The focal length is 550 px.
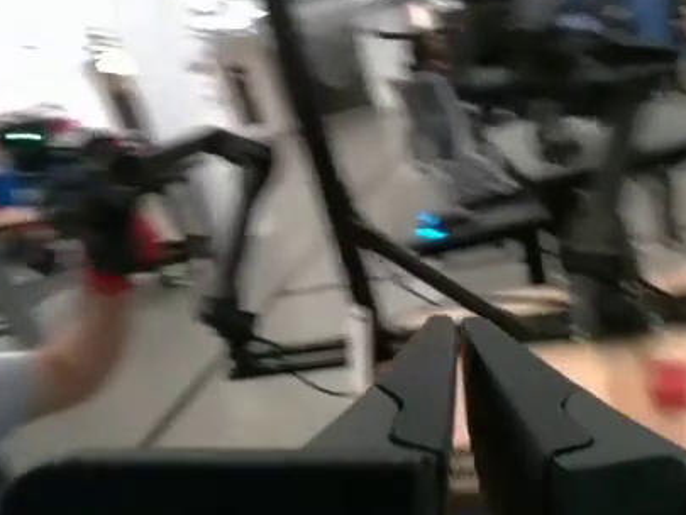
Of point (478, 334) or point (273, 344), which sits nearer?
point (478, 334)

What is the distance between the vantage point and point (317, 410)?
239.1cm

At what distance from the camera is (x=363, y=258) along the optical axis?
0.819 meters

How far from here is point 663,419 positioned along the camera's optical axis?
58.2 cm

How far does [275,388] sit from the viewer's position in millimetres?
2676

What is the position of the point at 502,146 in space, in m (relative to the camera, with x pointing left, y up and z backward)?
(-0.421, 0.293, -1.411)

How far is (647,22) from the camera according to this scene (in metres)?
0.883

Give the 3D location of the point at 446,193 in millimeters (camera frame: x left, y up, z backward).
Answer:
(-257, 157, -1339)

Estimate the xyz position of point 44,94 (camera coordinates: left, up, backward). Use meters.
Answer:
(2.169, 1.201, -4.251)

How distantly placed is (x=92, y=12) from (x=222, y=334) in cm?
393.6

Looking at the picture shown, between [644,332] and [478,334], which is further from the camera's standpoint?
[644,332]

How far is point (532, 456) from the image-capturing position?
0.207 feet

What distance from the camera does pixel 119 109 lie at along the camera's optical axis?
4530 mm

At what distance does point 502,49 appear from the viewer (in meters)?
0.523

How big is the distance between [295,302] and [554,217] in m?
2.508

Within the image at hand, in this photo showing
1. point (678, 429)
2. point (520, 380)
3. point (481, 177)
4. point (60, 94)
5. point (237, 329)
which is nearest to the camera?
point (520, 380)

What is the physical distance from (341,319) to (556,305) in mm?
2278

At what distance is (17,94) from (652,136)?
4388 mm

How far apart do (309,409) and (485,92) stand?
2070mm

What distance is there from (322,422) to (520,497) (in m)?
2.324

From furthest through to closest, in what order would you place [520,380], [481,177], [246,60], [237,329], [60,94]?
1. [246,60]
2. [60,94]
3. [481,177]
4. [237,329]
5. [520,380]

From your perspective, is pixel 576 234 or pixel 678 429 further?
pixel 576 234

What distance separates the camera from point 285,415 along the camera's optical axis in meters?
2.430
